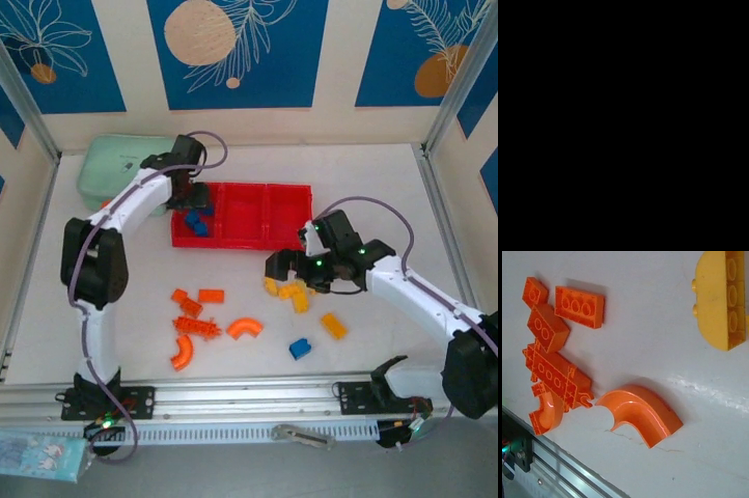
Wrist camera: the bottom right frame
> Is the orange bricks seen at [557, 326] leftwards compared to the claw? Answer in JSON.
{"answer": true}
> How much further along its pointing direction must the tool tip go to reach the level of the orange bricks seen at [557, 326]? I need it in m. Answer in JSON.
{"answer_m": 0.199}
